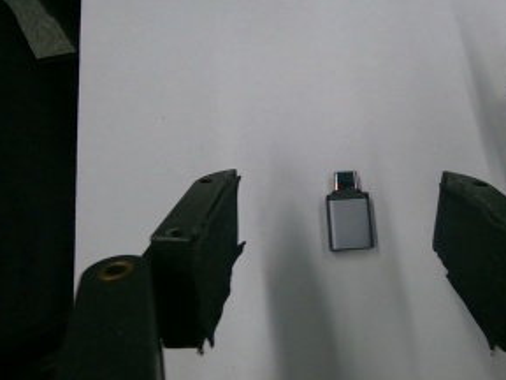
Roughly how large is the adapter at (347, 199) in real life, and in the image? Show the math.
Actual size ≈ 2.6 cm
Edge pixels: (345, 171), (352, 248)
Size in pixels = sqrt((352 - 345)^2 + (248 - 171)^2) = 77 px
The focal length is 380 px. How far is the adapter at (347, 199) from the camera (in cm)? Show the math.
Distance = focal length * actual size / size in pixels = 380 * 2.6 / 77 = 12.8 cm
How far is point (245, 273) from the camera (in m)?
0.127
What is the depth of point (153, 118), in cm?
14.4
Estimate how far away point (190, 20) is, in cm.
15.6
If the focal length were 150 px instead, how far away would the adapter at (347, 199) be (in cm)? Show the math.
Distance = focal length * actual size / size in pixels = 150 * 2.6 / 77 = 5.1 cm
